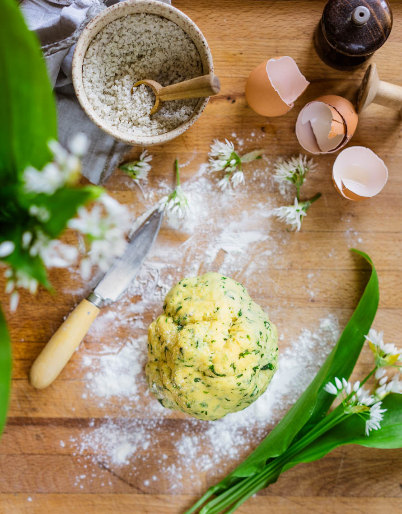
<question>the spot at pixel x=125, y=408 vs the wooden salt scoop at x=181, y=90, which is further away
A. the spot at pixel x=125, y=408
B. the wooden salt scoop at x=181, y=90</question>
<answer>A</answer>
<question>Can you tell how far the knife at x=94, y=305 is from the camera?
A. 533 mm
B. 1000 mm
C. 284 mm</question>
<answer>A</answer>
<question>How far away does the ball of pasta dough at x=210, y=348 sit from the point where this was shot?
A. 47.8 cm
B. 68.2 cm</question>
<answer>A</answer>
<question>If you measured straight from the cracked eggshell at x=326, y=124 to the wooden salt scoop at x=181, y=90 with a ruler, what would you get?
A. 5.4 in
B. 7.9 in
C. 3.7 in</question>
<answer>A</answer>
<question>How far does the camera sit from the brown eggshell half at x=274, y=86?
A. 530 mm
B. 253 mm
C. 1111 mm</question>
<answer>A</answer>
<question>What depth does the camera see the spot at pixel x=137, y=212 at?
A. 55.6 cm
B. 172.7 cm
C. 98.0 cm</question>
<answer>A</answer>
